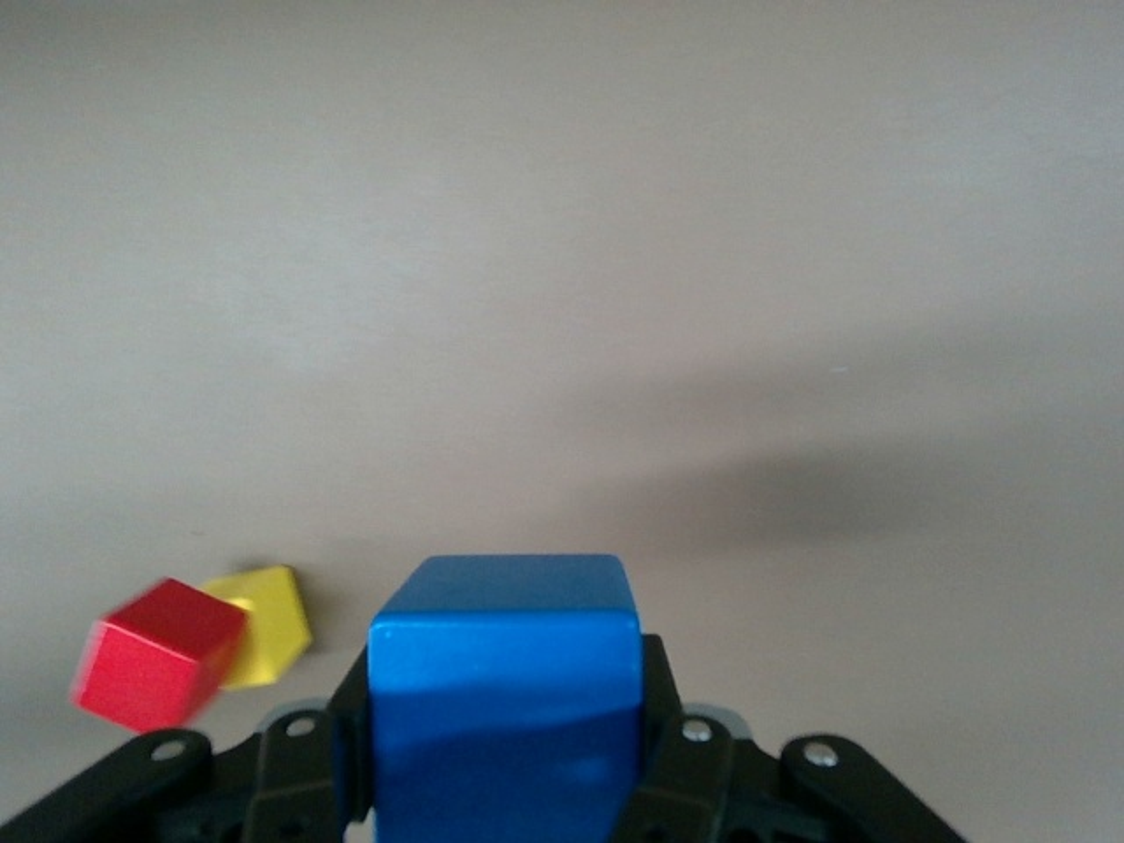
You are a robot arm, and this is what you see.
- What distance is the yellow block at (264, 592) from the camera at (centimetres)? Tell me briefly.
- Approximately 37.3cm.
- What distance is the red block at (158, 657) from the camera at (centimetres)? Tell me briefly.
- Approximately 30.4cm.
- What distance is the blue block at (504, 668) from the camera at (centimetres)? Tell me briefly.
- Approximately 12.1cm.
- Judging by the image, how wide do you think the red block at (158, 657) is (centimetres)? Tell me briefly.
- 6.0cm or so.
